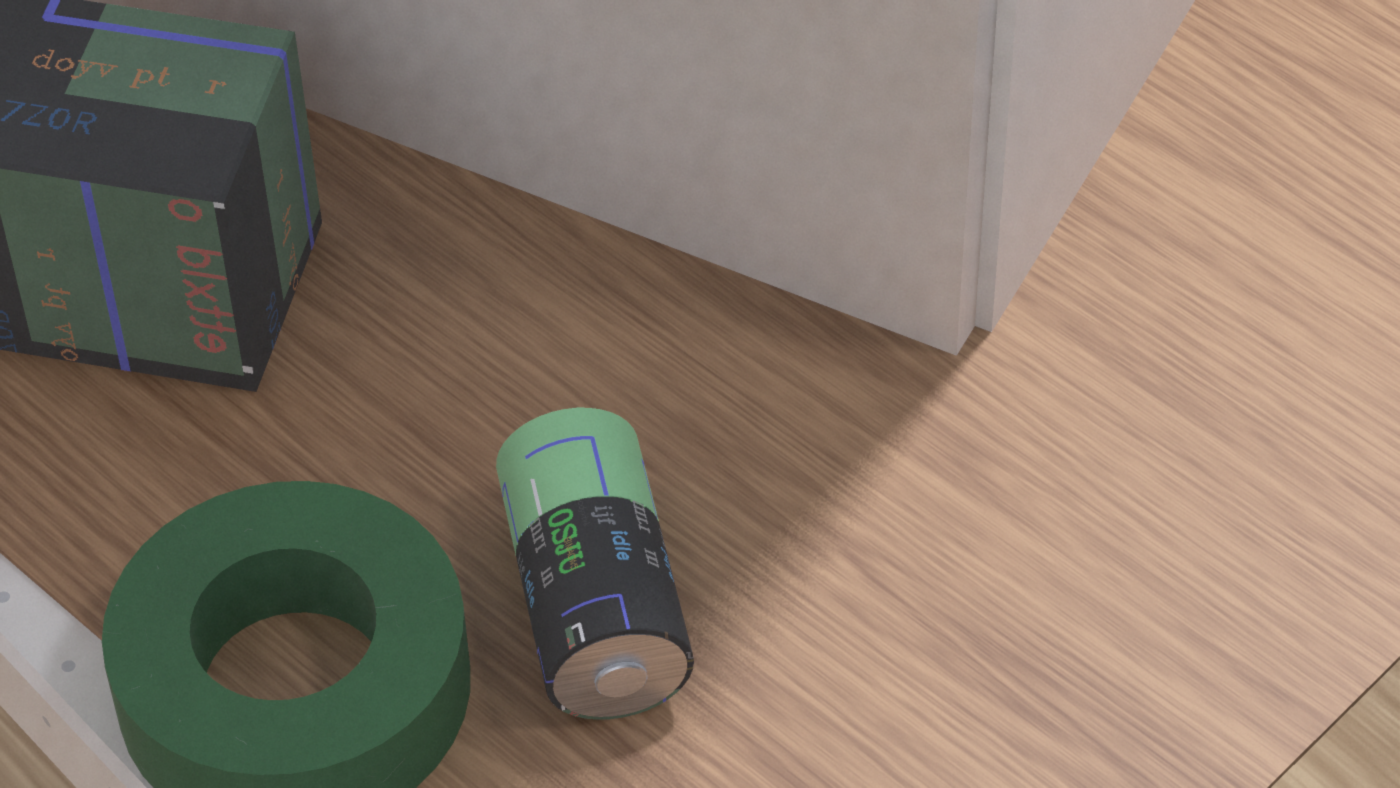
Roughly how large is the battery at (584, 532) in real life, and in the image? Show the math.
Physical size ≈ 5.6 cm
Endpoints: (554, 411), (630, 715)
Size in the image = √((630 − 554)² + (715 − 411)²) = 313 px
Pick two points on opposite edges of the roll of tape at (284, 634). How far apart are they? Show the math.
Physical size ≈ 6.2 cm
Endpoints: (102, 634), (466, 634)
Size in the image = 466 − 102 = 364 px
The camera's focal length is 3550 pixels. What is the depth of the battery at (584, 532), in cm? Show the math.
Depth = focal length × physical size ÷ size in the image = 3550 × 5.6 ÷ 313 = 63.5 cm
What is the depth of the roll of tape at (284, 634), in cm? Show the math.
Depth = focal length × physical size ÷ size in the image = 3550 × 6.2 ÷ 364 = 60.5 cm
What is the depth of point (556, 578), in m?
0.608
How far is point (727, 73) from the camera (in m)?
0.642
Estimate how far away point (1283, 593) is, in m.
0.633
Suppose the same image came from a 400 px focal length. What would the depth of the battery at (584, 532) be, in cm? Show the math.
Depth = focal length × physical size ÷ size in the image = 400 × 5.6 ÷ 313 = 7.2 cm
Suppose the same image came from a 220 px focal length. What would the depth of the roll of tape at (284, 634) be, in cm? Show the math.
Depth = focal length × physical size ÷ size in the image = 220 × 6.2 ÷ 364 = 3.7 cm
